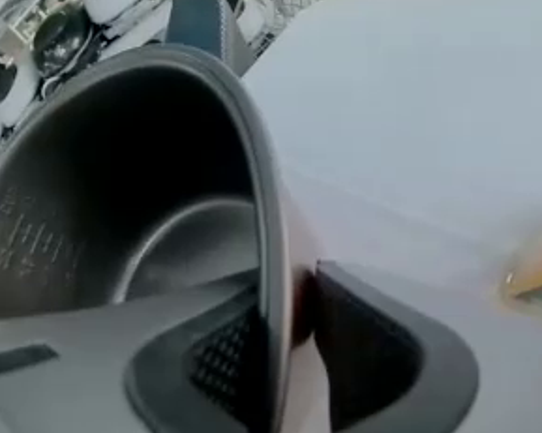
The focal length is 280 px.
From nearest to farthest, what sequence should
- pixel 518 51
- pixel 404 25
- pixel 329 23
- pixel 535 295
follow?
pixel 535 295
pixel 518 51
pixel 404 25
pixel 329 23

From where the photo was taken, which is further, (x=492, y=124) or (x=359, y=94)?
(x=359, y=94)

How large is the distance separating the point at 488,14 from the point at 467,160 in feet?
0.68

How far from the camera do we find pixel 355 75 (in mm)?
278

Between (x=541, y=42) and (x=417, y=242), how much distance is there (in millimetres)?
246

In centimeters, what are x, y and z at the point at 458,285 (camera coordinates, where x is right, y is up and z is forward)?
(12.4, -5.5, 17.3)

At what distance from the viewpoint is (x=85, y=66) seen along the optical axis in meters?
0.89

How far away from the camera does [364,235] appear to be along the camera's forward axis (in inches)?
8.71

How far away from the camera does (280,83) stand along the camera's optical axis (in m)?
0.34

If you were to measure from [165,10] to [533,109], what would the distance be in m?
1.14

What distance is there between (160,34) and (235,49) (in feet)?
2.06

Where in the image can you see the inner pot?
(96, 194)

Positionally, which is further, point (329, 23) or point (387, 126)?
point (329, 23)

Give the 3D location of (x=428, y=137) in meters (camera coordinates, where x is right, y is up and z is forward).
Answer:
(0.136, 0.062, 0.213)

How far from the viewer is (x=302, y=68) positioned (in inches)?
12.81

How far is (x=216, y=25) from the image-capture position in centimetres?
47.1

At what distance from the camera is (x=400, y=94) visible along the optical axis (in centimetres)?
24.0

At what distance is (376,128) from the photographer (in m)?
0.24
